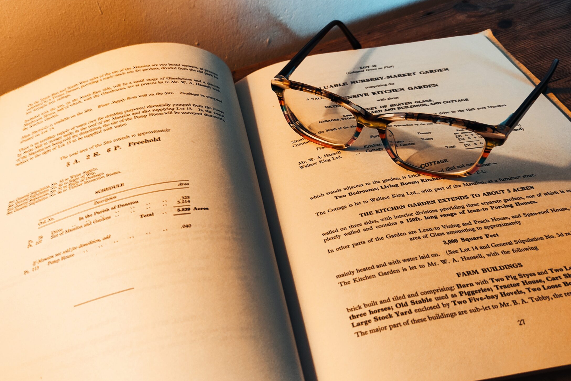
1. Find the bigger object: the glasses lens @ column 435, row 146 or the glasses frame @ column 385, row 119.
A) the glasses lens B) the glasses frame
B
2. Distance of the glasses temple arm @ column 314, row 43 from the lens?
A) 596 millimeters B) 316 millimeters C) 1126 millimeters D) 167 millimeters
B
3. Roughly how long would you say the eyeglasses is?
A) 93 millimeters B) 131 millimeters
B
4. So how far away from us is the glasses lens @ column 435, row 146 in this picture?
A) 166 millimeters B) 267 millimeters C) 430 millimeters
B
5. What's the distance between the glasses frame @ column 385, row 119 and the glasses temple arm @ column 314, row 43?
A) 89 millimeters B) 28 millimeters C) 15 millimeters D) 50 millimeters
A
